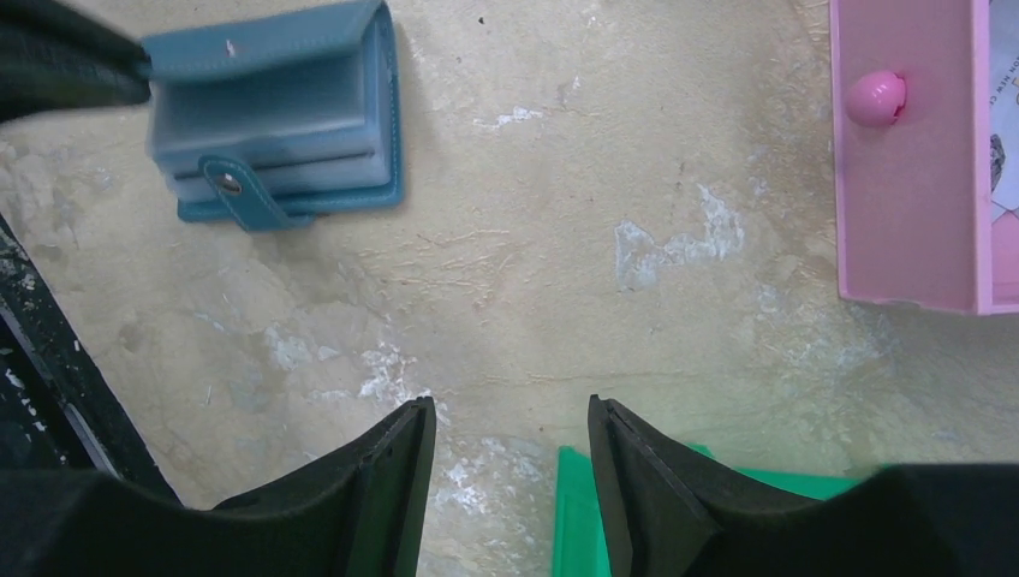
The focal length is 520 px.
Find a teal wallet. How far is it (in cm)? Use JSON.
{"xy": [274, 129], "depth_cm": 20.9}
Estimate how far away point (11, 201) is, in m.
0.249
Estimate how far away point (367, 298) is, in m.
0.239
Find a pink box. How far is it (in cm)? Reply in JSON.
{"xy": [928, 257], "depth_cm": 16.9}
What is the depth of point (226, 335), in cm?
24.5
